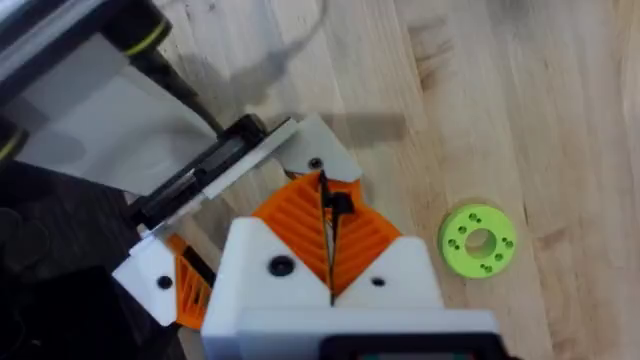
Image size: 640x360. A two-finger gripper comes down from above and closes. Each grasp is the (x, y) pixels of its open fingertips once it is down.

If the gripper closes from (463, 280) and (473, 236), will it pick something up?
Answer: Yes

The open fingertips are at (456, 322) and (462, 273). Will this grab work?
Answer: No

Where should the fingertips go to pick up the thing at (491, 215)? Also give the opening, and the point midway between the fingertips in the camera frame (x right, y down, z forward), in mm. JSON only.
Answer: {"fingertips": [[445, 274], [474, 236]], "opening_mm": 58, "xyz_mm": [163, 98, 441]}

